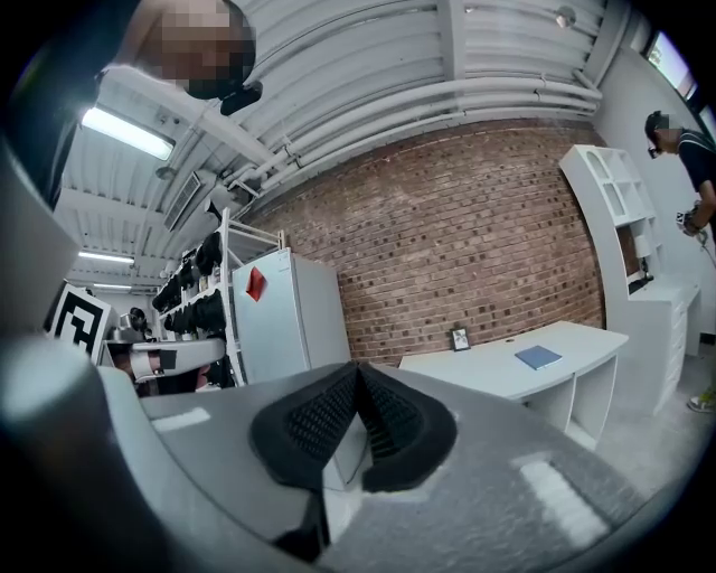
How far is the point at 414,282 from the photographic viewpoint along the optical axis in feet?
3.709

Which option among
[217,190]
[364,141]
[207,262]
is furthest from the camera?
[217,190]

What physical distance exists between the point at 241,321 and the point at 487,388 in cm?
126.3

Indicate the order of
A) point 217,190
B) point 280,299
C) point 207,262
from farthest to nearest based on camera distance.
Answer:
1. point 217,190
2. point 207,262
3. point 280,299

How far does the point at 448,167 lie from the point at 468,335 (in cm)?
123.9

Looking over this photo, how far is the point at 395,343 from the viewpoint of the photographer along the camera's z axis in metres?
1.144

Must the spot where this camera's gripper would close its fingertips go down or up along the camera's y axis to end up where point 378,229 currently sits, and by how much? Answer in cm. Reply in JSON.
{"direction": "up", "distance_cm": 43.3}

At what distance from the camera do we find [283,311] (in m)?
0.762

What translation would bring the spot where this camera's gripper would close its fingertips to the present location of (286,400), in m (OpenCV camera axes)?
(-0.023, -0.002, -0.047)

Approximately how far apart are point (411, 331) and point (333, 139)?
5.372 ft

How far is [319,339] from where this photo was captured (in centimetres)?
87.6

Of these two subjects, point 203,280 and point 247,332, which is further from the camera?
point 203,280

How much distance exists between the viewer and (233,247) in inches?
49.68

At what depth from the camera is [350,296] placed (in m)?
1.289

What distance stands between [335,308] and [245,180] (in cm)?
155.6

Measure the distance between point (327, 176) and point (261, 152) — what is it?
702 millimetres

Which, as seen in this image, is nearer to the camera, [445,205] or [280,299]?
[280,299]

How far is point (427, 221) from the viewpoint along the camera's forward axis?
1.123 m

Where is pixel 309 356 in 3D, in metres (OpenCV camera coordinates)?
(-0.238, 0.370, 0.759)

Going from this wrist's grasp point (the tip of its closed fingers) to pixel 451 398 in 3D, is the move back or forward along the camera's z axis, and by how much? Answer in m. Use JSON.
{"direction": "back", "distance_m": 0.049}

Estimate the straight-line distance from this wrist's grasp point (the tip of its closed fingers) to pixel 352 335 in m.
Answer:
1.211

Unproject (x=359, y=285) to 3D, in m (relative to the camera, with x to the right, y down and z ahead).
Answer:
(0.009, 0.045, 1.271)

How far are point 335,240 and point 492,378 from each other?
4.437ft

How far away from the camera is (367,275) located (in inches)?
49.39

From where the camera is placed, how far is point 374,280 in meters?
1.235

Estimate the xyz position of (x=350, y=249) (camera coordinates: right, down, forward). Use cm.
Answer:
(-6.2, -24.4, 131.8)

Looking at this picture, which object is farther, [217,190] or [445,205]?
[217,190]
